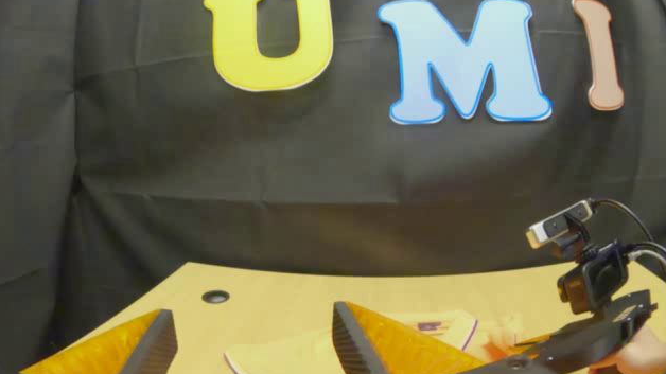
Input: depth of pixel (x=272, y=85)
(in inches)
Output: 34.7 inches, roughly.
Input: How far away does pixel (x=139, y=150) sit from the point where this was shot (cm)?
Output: About 96.5 centimeters from the camera.
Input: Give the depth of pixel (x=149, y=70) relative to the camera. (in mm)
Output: I'd estimate 910 millimeters.
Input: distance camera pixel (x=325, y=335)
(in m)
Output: It's about 0.623 meters away.
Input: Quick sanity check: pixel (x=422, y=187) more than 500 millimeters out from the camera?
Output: Yes.
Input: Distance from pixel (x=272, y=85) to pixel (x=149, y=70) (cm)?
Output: 43.3 centimeters or so.
